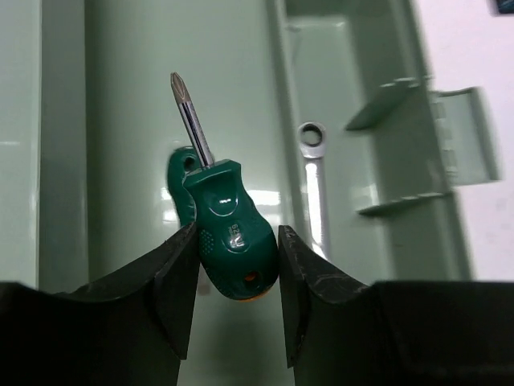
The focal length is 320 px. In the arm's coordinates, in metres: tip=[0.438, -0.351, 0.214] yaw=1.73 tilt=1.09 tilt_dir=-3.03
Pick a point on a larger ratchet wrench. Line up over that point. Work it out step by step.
Larger ratchet wrench: pixel (311, 132)
Spot straight below the gripper: (239, 231)
Error right in the image ≈ 0.091 m
Error up in the image ≈ 0.133 m
Image right, in the arm's axes = (cos(yaw), sin(yaw)) = (cos(1.73), sin(1.73)) = (-0.159, 0.987)
Image up, in the arm's axes = (-sin(yaw), cos(yaw)) = (-0.987, -0.159)
Move = error right × image right + error up × image up = 0.091 × (-0.159, 0.987) + 0.133 × (-0.987, -0.159) = (-0.146, 0.069) m
New position = tip + move = (0.438, -0.351) + (-0.146, 0.069) = (0.292, -0.282) m
Length of the move = √((-0.146)² + 0.069²) = 0.161 m
Lined up already (within 0.02 m)? 0.161 ≥ 0.02, so no
